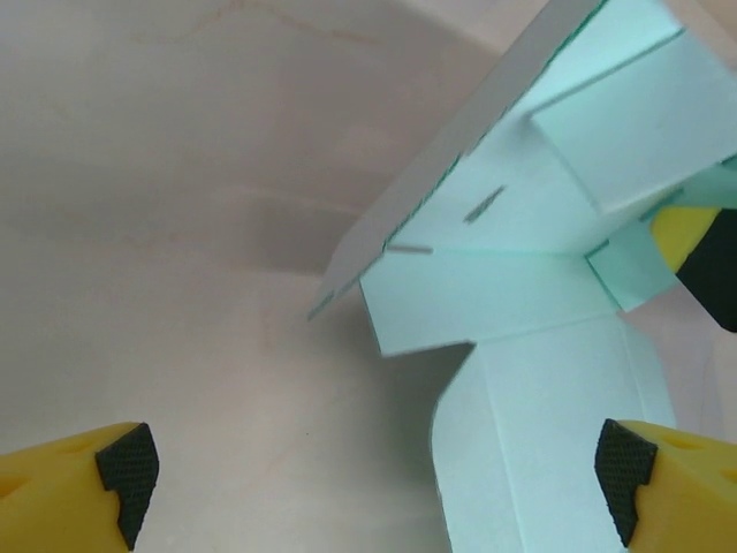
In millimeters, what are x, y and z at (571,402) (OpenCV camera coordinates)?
(89, 56, 198)

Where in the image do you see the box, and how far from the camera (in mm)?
[518,288], 203 mm

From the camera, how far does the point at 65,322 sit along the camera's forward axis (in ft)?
0.438

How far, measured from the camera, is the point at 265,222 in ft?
0.577

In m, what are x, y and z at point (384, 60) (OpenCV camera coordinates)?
(0.008, -0.109, 0.228)

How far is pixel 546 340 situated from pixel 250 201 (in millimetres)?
140

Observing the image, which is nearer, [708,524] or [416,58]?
[708,524]

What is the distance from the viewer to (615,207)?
0.108 m

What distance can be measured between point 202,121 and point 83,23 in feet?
0.154

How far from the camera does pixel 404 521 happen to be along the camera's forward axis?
0.187 m

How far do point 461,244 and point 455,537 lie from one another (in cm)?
10.4

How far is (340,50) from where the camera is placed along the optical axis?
0.213 meters

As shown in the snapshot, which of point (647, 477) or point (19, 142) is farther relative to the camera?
point (19, 142)

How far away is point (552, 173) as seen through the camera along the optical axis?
6.27 inches

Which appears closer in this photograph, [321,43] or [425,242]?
[425,242]

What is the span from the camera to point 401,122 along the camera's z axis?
22.7 centimetres

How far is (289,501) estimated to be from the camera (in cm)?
16.2

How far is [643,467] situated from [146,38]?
19.4 cm
